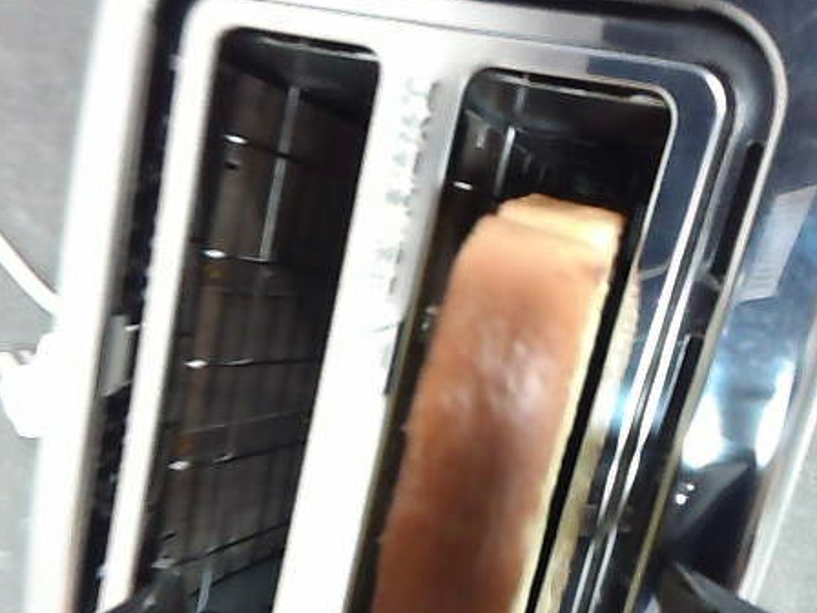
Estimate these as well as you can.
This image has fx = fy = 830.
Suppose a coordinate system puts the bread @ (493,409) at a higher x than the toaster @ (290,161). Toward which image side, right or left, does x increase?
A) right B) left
A
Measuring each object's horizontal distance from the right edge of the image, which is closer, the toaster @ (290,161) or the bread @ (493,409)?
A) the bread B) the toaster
A
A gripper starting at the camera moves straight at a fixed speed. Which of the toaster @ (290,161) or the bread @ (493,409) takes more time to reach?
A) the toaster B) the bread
A
